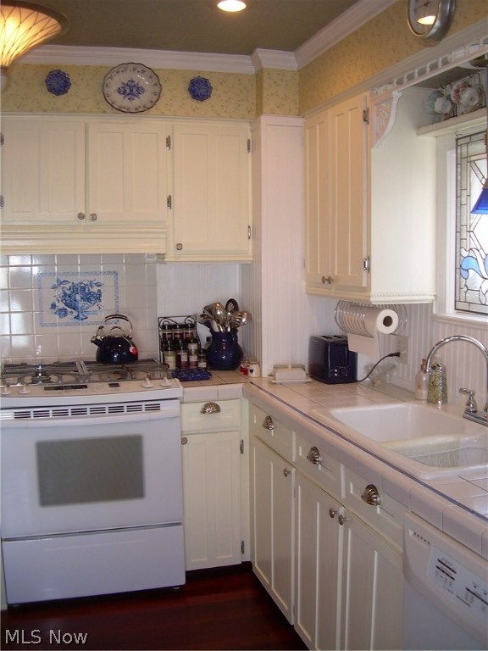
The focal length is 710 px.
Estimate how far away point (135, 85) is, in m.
3.227
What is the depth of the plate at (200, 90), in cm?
333.9
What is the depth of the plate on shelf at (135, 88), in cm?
324.4
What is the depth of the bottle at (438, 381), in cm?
264.1
